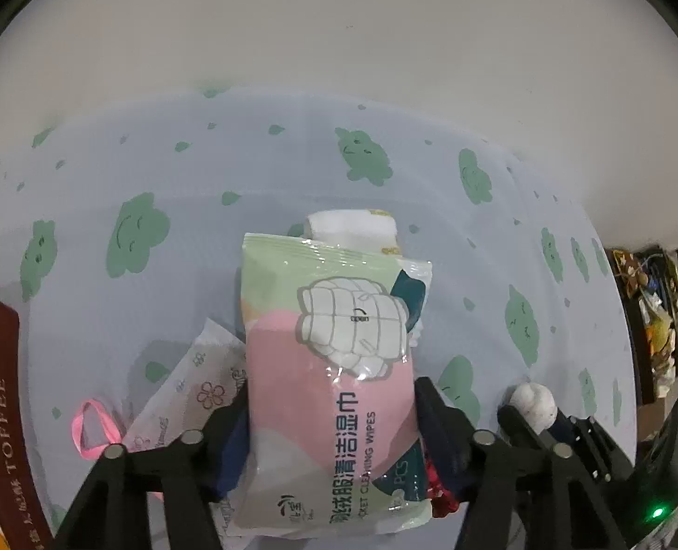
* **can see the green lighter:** false
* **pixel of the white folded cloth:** (x=352, y=227)
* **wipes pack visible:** true
